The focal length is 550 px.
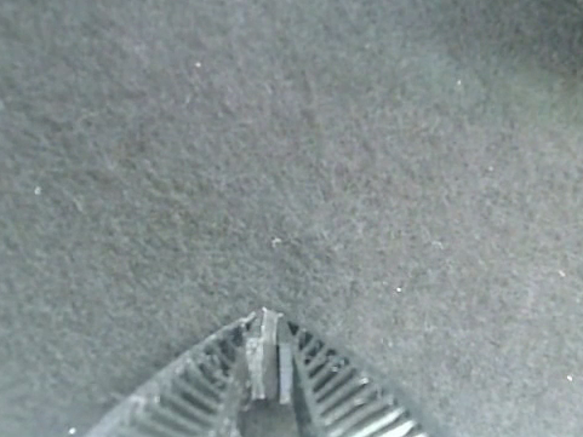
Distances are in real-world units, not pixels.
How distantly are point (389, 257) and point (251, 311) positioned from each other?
0.118ft

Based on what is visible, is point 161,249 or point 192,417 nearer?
point 192,417

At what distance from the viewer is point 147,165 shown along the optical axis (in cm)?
12.7

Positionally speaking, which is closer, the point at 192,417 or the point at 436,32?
the point at 192,417

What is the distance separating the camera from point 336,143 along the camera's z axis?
0.13 m

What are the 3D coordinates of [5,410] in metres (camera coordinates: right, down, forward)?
(-0.066, 0.044, 0.128)

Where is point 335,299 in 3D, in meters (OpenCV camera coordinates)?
(0.011, 0.020, 0.133)

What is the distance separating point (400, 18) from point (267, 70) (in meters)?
0.03

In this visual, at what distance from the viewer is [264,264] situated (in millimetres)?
131

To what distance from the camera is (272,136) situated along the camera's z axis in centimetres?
13.0

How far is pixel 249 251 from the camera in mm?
130

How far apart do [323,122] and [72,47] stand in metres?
0.06

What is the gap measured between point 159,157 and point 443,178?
0.222ft

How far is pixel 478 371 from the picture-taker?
0.14 m

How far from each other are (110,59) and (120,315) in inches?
2.29

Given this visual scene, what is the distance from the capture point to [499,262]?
13.6cm

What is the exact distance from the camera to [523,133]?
0.445 feet

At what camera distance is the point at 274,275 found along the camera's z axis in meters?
0.13

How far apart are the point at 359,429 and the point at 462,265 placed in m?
0.06

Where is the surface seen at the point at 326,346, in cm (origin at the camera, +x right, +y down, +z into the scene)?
(0.8, 2.8, 11.8)
